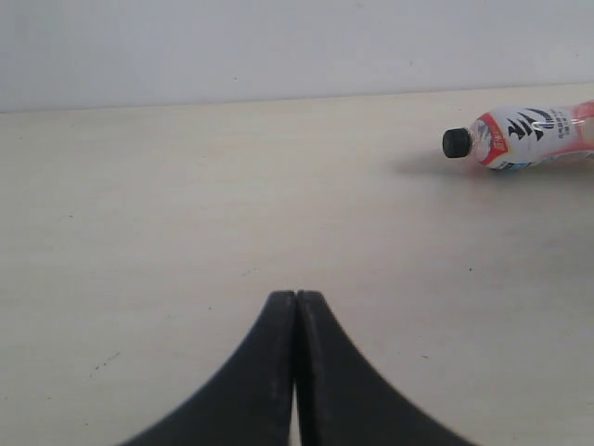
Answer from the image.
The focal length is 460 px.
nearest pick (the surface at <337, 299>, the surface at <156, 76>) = The surface at <337, 299>.
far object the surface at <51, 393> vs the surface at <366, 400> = The surface at <51, 393>.
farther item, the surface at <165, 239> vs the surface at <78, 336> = The surface at <165, 239>.
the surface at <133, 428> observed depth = 26.8 cm.
